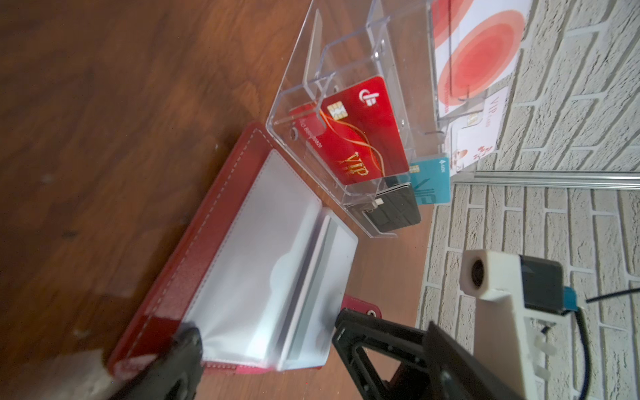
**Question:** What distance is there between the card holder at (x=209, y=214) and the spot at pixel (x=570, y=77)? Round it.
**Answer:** 0.69m.

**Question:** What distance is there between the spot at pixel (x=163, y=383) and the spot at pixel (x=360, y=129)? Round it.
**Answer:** 0.14m.

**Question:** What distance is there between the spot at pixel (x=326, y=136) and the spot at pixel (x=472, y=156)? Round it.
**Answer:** 0.19m.

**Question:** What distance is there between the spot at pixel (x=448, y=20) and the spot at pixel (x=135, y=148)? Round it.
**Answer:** 0.16m.

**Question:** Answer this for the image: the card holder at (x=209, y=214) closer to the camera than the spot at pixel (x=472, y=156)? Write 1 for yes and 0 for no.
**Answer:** 1

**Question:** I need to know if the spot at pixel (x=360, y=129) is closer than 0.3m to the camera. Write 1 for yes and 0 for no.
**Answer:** 1

